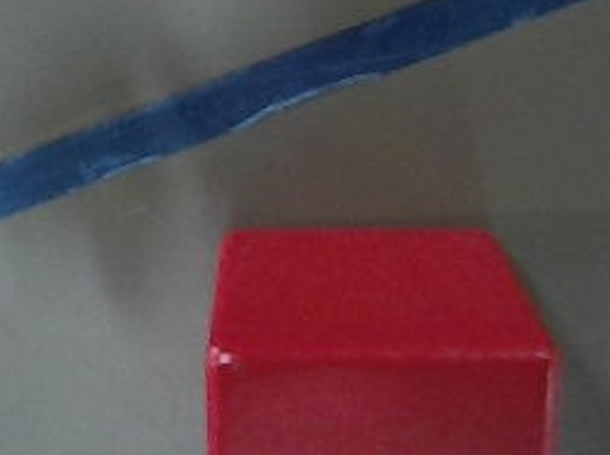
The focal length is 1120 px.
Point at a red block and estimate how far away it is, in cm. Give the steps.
Pixel: (382, 357)
Edge pixels: (208, 435), (553, 435)
Size in pixels = 553 - 208 = 345 px
Actual size: about 4.7 cm
Depth = focal length * actual size / size in pixels = 1120 * 4.7 / 345 = 15.3 cm
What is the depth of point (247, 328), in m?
0.156
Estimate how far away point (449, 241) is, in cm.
18.9
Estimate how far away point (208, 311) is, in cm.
19.6
